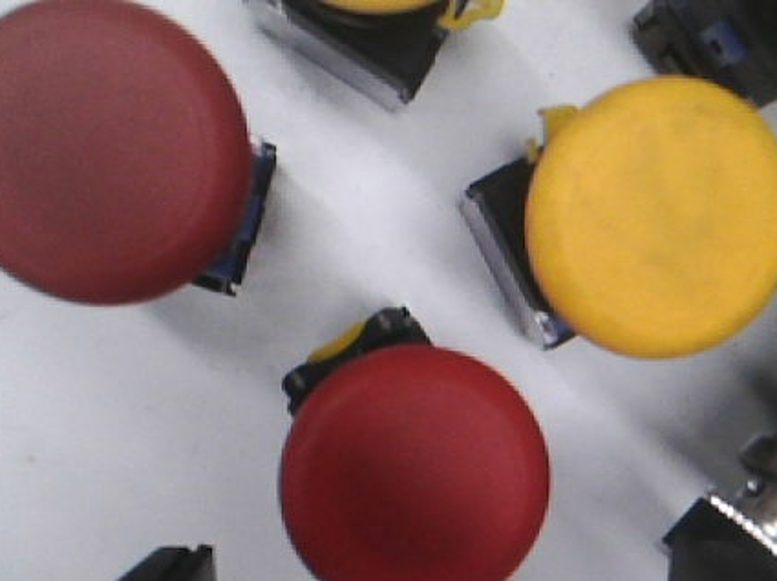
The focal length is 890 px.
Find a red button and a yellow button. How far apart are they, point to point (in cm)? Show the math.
Red button: pixel (94, 141), depth ≈ 11.4 cm
Yellow button: pixel (662, 205), depth ≈ 12.5 cm
Difference in the image plane ≈ 7.5 cm
Depth difference = 12.5 - 11.4 = 1.1 cm
Total distance = √(difference in the image plane² + depth difference²) = √(7.5² + 1.1²) = 7.6 cm
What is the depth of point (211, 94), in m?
0.116
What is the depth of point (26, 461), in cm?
19.1
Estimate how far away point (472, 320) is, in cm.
19.9
